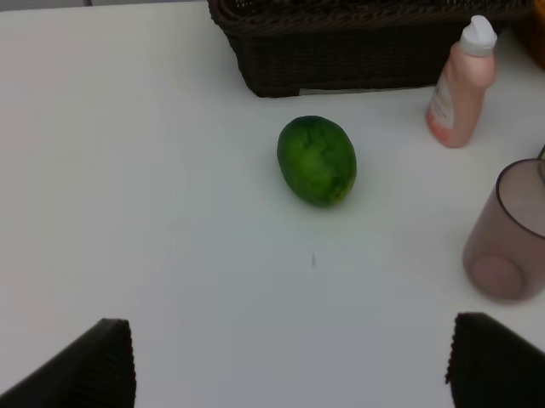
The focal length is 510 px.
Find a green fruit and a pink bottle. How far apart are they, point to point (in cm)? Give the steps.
Green fruit: at (317, 161), depth ≈ 42.0 cm
Pink bottle: at (460, 94), depth ≈ 44.6 cm
Offset across the image ≈ 13.7 cm
Depth offset = 44.6 - 42.0 = 2.6 cm
Straight-line distance = √(offset across the image² + depth offset²) = √(13.7² + 2.6²) = 13.9 cm
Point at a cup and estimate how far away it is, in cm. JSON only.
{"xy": [511, 239], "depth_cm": 33.7}
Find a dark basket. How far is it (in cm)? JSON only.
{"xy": [358, 59], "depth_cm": 49.6}
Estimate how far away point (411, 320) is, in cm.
39.0
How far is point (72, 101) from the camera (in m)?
0.531
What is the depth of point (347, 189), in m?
0.430
